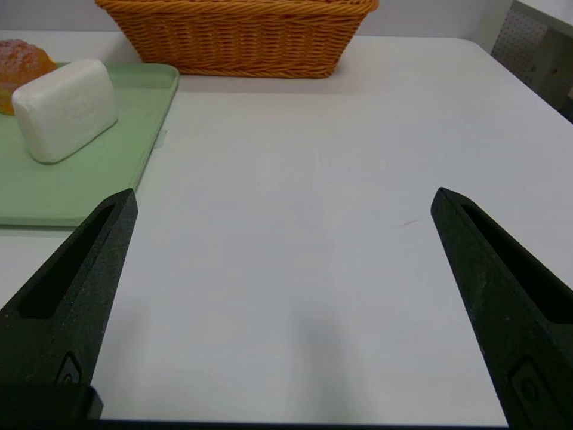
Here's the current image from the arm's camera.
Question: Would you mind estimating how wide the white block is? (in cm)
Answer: 8.5 cm

